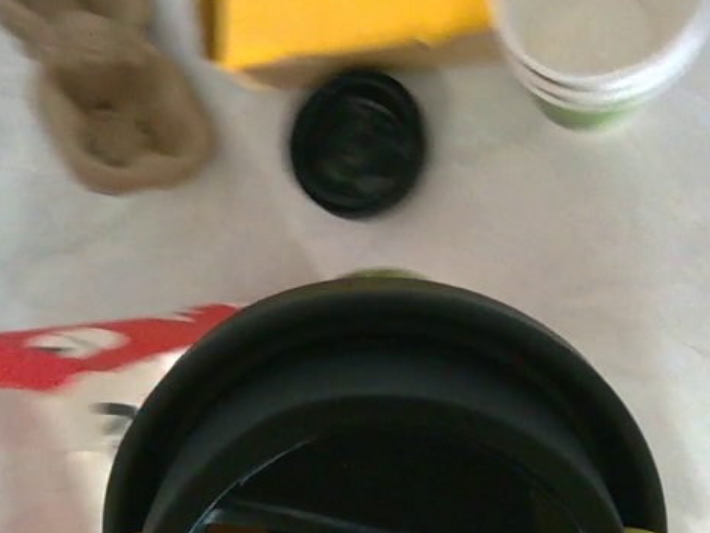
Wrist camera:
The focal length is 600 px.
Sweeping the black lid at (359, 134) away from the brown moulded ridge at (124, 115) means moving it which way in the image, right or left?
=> right
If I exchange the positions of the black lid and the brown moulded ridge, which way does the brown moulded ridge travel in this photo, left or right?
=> right
